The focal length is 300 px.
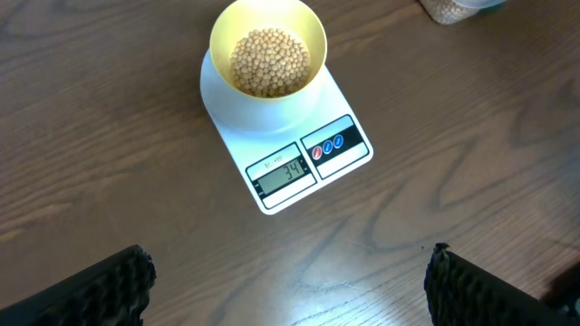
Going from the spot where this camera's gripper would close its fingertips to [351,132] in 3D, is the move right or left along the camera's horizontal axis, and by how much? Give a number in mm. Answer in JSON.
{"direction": "right", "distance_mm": 71}

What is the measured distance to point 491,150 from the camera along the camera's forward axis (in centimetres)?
37.2

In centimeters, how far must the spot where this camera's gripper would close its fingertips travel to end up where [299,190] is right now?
24.8

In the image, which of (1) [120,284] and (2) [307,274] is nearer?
(1) [120,284]

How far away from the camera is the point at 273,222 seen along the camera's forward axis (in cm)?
35.1

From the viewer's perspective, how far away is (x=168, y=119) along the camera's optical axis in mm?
368

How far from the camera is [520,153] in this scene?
37.2cm

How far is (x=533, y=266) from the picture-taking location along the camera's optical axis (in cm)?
34.9

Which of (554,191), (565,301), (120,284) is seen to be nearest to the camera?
(120,284)

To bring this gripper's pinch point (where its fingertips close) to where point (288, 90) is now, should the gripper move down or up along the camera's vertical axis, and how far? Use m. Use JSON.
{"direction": "up", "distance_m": 0.116}

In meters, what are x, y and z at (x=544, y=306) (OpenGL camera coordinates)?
(0.054, -0.031, -0.062)

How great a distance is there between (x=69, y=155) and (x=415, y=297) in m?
0.449

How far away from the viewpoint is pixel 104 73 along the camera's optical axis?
37.5cm

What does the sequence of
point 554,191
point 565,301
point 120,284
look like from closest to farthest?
point 120,284 < point 565,301 < point 554,191

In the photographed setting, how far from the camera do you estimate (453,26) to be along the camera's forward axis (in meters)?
0.400

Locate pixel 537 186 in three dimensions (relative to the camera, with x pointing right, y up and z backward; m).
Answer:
(0.308, -0.028, -0.366)

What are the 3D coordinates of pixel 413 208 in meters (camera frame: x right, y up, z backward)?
(0.148, -0.055, -0.358)

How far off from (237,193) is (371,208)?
162 mm

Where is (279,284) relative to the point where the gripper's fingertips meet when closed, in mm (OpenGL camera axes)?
(-14, -107, -244)

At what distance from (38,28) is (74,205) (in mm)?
241

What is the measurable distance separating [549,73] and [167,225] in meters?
0.532

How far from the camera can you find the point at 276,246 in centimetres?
34.6

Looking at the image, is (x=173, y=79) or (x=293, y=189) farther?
(x=173, y=79)

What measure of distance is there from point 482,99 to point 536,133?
0.264 feet

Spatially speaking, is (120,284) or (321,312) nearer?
(120,284)

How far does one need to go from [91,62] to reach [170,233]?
0.245m

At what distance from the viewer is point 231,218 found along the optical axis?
35.0 cm
